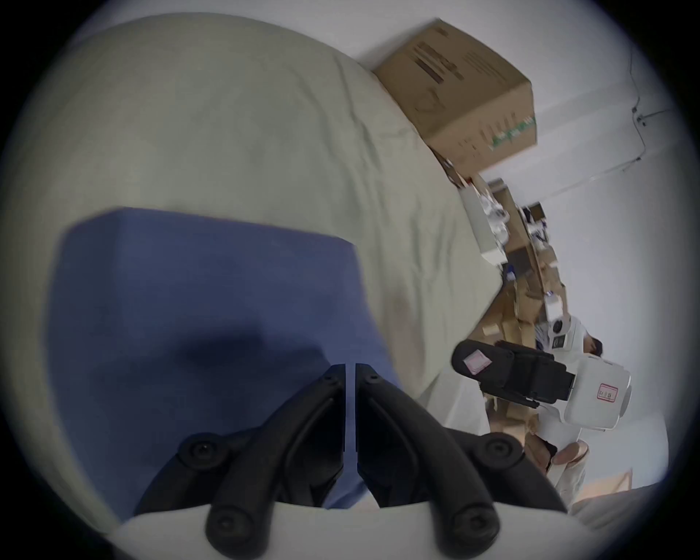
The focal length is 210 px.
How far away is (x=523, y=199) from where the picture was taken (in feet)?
6.548

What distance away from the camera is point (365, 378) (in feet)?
0.287

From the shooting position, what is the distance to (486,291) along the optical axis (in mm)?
533

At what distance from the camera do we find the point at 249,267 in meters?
0.124

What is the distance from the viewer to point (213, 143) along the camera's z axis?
5.22 inches

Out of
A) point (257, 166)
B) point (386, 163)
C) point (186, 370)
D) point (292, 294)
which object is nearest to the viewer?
point (186, 370)

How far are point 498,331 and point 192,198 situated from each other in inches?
56.54

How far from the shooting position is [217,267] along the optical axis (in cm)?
11.3

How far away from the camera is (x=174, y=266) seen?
3.74 inches

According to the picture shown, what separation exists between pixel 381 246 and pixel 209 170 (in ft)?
0.633

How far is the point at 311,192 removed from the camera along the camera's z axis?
191mm

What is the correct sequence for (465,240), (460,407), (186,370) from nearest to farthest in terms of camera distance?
(186,370) → (460,407) → (465,240)

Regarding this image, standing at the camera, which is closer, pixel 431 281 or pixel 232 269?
pixel 232 269

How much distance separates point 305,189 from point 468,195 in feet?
2.351

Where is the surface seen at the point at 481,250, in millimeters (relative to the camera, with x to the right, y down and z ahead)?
(446, -103, 611)

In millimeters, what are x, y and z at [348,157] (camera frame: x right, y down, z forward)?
(-2, -169, 252)

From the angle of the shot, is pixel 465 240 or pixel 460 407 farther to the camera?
pixel 465 240

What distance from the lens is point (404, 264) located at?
25.9cm

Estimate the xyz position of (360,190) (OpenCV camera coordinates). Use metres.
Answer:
(0.013, -0.113, 0.244)

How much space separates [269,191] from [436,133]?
28.63 inches

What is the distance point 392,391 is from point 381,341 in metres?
0.121

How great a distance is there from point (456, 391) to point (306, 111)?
468 mm

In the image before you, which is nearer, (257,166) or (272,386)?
(272,386)
